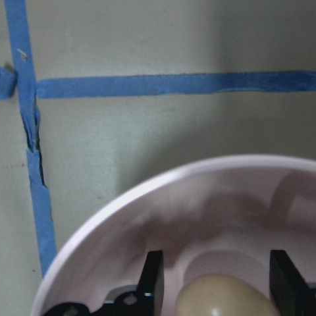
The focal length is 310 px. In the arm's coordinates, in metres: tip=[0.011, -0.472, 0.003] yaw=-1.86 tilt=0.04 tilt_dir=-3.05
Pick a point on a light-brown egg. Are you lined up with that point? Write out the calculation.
Light-brown egg: at (223, 299)
Going straight down, the gripper lands at: (215, 268)
Gap right in the image ≈ 0.003 m
Gap up in the image ≈ -0.009 m
Image right, in the arm's axes = (cos(yaw), sin(yaw)) = (cos(-1.86), sin(-1.86)) = (-0.285, -0.958)
Image up, in the arm's axes = (-sin(yaw), cos(yaw)) = (0.958, -0.285)
Move = gap right × image right + gap up × image up = 0.003 × (-0.285, -0.958) + (-0.009) × (0.958, -0.285) = (-0.009, 0.000) m
Target = tip + move = (0.011, -0.472) + (-0.009, 0.000) = (0.002, -0.472) m
Distance to move = √((-0.009)² + 0.000²) = 0.009 m
Lined up (within 0.02 m)? 0.009 < 0.02, so yes
